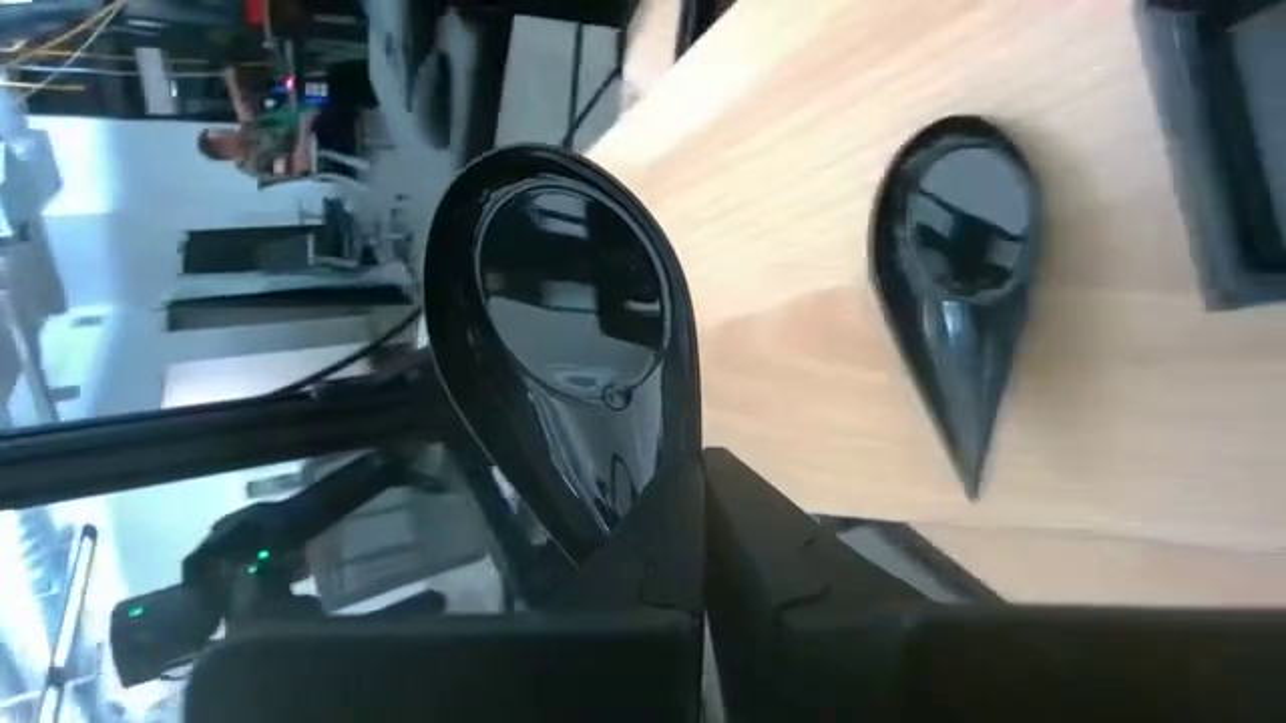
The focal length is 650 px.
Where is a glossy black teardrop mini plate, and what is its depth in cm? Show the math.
Location: (957, 201)
Opposite edges: (877, 287), (1022, 317)
Size in pixels = sqrt((1022 - 877)**2 + (317 - 287)**2) = 148 px
Physical size ~ 4.0 cm
Depth = focal length * physical size / size in pixels = 650 * 4.0 / 148 = 17.6 cm
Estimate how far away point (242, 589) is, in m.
0.574
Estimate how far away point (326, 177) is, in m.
3.852
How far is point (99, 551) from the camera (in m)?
3.773
